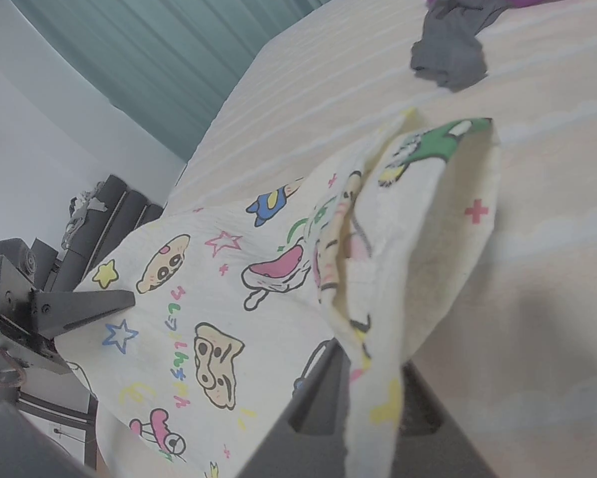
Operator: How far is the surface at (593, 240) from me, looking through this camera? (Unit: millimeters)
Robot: Around 71 millimeters.
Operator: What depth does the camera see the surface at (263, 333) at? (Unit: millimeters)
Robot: Around 114 millimeters.
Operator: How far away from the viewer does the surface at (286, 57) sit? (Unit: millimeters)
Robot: Around 583 millimeters.
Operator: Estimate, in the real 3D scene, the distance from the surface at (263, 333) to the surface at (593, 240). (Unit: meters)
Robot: Around 0.16 meters.
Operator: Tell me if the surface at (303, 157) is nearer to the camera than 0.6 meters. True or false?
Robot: True.
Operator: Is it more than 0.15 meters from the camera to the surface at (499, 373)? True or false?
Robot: False.
